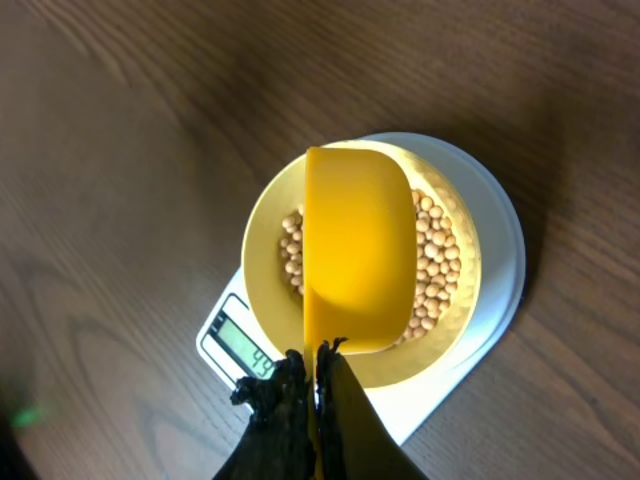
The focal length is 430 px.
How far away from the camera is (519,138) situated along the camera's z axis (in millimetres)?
258

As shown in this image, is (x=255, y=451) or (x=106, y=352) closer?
(x=255, y=451)

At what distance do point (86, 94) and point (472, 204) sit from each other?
360mm

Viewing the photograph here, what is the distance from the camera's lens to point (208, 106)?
340 mm

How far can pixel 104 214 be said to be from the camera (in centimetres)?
38.0

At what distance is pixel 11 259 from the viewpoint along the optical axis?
428mm

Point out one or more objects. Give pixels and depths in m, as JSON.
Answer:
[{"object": "brown wooden table", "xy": [36, 160], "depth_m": 0.416}]

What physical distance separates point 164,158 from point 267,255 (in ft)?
0.56

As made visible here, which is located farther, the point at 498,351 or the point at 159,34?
the point at 159,34

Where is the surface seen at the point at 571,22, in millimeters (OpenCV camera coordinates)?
(142, -123, 249)

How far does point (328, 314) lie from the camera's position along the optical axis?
110mm

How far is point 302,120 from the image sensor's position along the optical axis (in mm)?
310

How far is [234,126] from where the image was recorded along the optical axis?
1.085 feet

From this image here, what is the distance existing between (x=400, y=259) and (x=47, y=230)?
0.41 metres

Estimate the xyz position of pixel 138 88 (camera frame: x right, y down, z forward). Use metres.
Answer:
(-0.159, -0.132, 0.368)

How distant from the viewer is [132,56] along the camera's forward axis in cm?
37.0

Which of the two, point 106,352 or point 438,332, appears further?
point 106,352

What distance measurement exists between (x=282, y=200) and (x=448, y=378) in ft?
0.45
